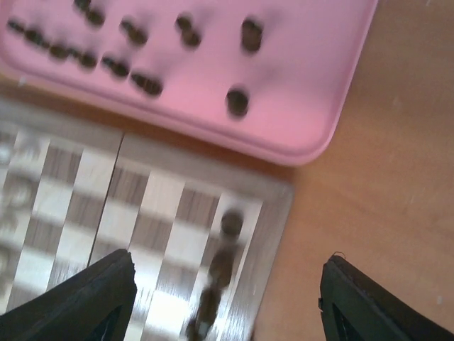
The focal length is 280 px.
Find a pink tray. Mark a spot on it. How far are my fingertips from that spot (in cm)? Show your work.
Where the fingertips would meet: pixel (230, 268), depth: about 9.5 cm
Pink tray: pixel (296, 79), depth: about 23.3 cm
Ahead = object depth - fingertip depth = 23.3 - 9.5 = 13.8 cm
Right of the fingertips: about 5.7 cm
Down from the fingertips: about -11.0 cm
Distance = sqrt(ahead^2 + right^2 + down^2) = sqrt(13.8^2 + 5.7^2 + (-11.0)^2) = 18.5 cm
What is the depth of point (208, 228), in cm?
22.0
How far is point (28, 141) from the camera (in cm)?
22.5
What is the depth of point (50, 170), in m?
0.23
